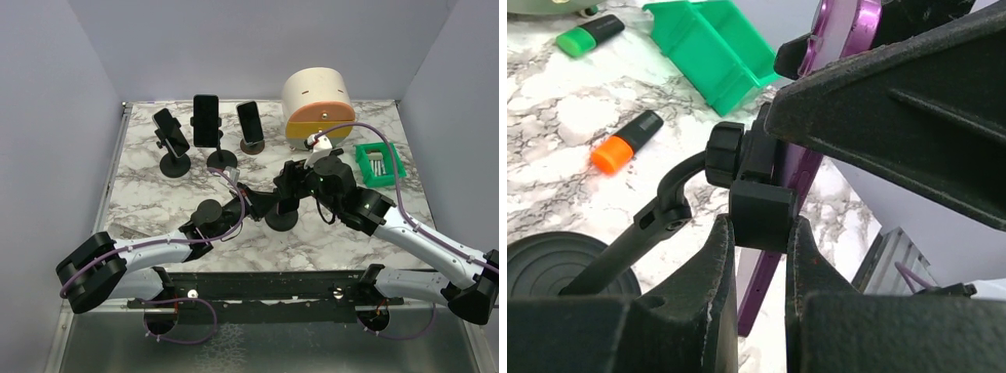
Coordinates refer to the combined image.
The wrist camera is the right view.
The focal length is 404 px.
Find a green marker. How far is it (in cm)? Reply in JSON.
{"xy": [591, 36], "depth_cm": 43.1}
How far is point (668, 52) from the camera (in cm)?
53.1
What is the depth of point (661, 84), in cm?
49.9
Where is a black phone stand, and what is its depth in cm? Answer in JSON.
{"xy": [674, 206], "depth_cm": 18.8}
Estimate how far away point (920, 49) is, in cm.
10.5
